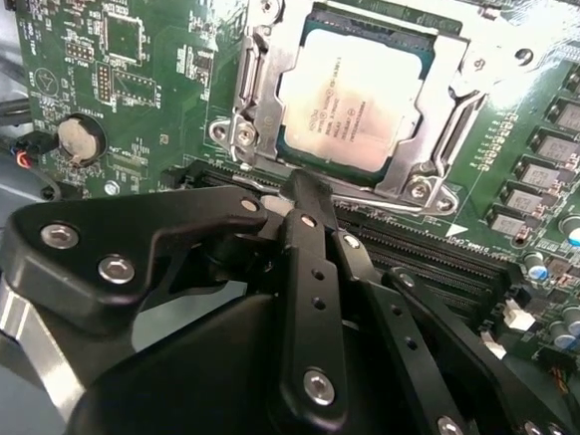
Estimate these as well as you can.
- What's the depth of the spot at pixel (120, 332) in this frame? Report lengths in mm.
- Roughly 71 mm.
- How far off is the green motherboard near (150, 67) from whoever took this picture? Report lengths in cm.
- It's about 15.8 cm away.
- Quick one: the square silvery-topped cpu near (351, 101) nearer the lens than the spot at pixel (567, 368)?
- yep
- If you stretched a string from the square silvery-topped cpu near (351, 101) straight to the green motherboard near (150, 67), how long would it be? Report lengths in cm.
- They're about 8.3 cm apart.
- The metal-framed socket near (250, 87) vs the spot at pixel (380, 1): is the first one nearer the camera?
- nope
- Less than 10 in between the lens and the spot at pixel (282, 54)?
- yep
